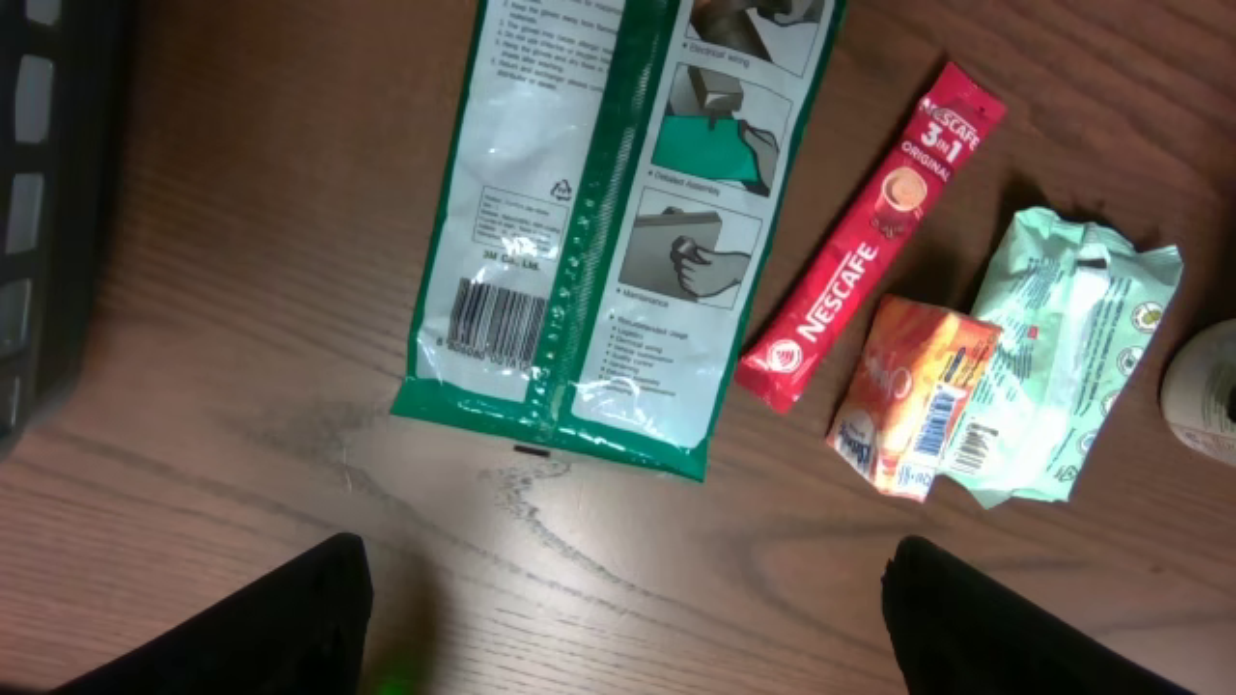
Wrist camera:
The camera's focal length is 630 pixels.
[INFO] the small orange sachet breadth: 0.044 m
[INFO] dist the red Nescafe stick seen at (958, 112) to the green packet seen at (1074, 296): 0.091 m
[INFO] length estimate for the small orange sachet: 0.071 m
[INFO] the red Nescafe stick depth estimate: 0.252 m
